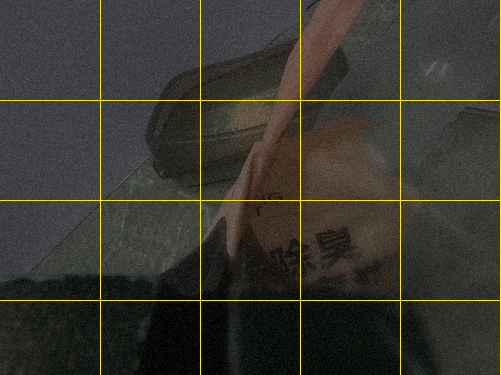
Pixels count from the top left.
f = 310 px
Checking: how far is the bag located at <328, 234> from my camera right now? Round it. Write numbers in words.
eighteen centimetres
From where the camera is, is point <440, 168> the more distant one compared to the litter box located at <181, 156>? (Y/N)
N
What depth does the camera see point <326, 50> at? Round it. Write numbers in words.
eleven centimetres
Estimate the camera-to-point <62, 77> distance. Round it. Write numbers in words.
fifty-seven centimetres
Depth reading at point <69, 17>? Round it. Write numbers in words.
fifty-four centimetres
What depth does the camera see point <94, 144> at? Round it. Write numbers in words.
sixty-five centimetres
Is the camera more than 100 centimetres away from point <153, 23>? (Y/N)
N
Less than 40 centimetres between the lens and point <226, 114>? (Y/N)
N
